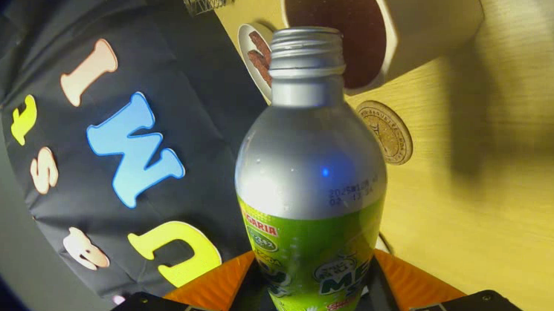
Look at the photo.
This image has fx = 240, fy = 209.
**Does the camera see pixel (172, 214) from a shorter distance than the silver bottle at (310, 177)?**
No.

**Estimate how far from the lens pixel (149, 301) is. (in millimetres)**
76 millimetres.

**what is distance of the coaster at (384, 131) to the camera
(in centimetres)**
31.6 centimetres.

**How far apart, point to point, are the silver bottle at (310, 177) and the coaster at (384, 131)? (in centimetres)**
27.8 centimetres.

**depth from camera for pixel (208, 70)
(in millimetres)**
721 millimetres.

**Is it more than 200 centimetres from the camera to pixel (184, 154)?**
No.

